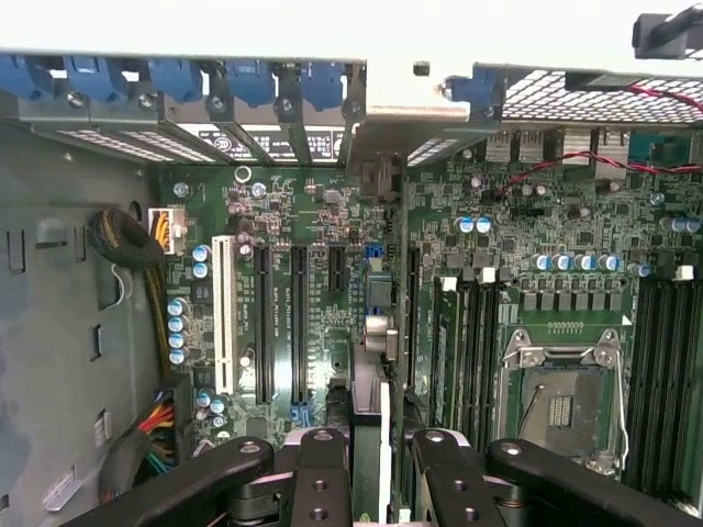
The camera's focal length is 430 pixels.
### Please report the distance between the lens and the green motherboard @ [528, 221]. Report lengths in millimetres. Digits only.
247

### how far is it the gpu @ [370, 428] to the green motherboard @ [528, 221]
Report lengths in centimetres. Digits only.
17.2

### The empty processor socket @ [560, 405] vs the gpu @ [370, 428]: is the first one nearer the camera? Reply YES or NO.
NO

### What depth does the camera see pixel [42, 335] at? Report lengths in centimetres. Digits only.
14.9

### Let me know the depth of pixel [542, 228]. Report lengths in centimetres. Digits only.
24.8

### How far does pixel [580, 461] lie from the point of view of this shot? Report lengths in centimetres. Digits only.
26.3

